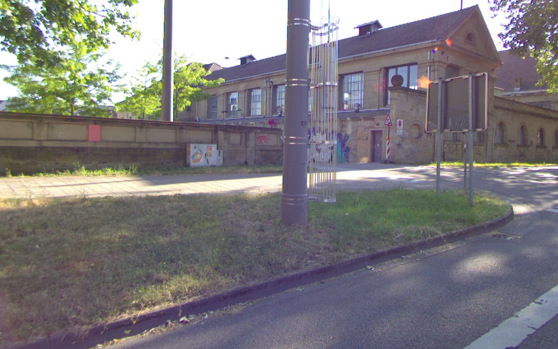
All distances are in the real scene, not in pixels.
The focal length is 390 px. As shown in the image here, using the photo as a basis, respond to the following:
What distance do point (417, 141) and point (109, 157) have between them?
741 inches

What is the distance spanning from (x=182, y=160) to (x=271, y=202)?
7453 millimetres

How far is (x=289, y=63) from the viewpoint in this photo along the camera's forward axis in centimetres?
631

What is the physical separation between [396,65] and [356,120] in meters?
6.17

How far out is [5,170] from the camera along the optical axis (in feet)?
36.4

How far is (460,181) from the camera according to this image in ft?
45.6

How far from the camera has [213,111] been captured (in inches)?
1948

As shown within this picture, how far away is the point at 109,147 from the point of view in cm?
1293

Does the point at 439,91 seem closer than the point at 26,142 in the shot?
Yes

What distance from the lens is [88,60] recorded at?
1905 cm

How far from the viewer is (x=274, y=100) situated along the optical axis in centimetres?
3954

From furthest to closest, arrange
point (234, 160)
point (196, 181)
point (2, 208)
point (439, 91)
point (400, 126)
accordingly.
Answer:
point (400, 126) → point (234, 160) → point (196, 181) → point (439, 91) → point (2, 208)

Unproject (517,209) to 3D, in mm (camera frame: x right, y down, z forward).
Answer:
(5536, 782, 9236)

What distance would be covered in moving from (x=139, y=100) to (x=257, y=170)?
16576mm

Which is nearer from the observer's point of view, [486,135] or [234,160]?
[234,160]

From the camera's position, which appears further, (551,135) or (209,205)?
(551,135)

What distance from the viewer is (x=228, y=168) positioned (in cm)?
1391

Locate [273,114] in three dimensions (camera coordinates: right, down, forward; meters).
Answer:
(-0.51, -5.87, 39.28)

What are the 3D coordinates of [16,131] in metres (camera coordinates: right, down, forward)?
(-7.62, -1.20, 11.33)

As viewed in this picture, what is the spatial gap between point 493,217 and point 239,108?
38.0 m

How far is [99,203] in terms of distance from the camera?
7345mm

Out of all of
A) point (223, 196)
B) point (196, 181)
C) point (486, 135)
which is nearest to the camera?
point (223, 196)

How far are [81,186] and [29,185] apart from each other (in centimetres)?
110
